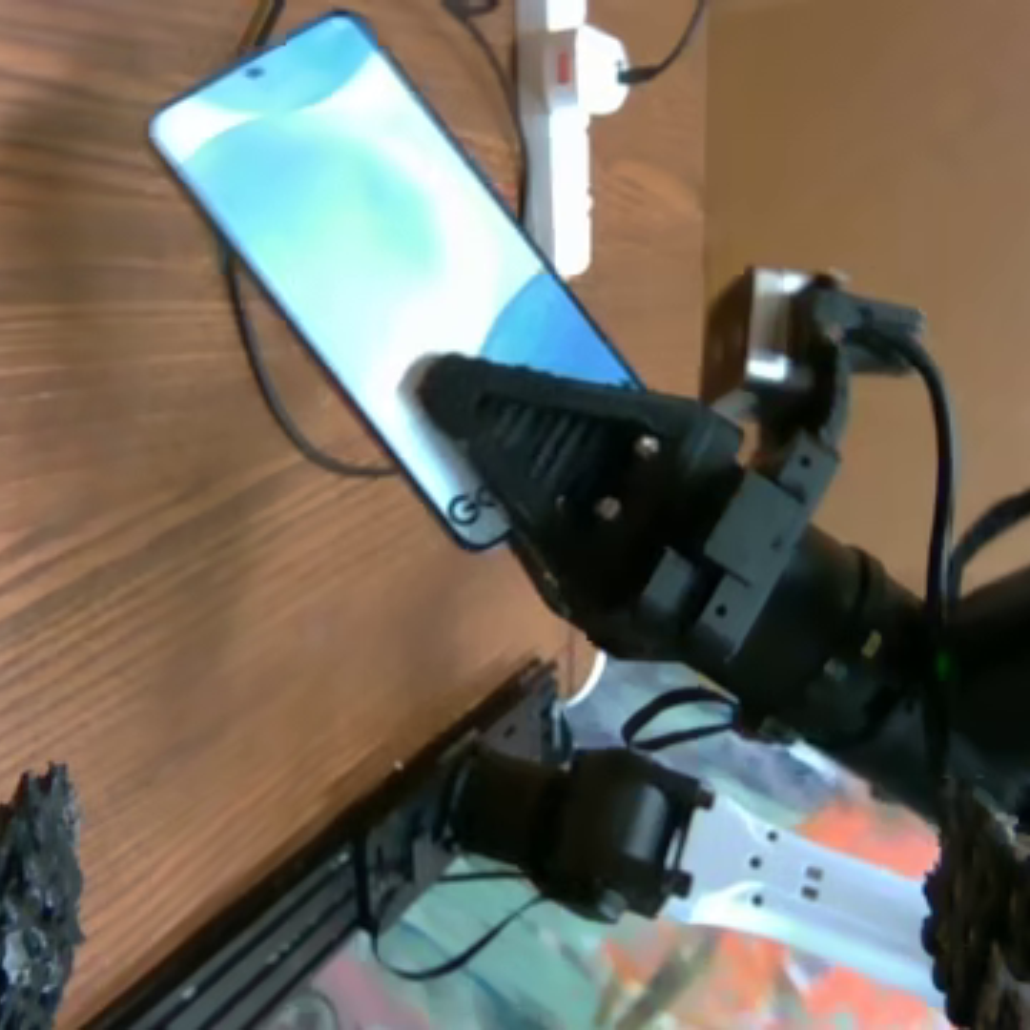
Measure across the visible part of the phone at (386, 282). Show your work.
True size ~ 7.2 cm
Opposite edges: (307, 344), (495, 199)
Size in pixels = sqrt((495 - 307)**2 + (344 - 199)**2) = 237 px
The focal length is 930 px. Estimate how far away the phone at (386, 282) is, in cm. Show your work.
Depth = focal length * true size / size in pixels = 930 * 7.2 / 237 = 28.3 cm
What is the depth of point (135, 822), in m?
0.39
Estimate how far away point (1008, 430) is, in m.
0.89
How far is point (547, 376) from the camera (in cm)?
26.3
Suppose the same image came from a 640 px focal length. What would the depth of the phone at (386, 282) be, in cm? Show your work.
Depth = focal length * true size / size in pixels = 640 * 7.2 / 237 = 19.4 cm
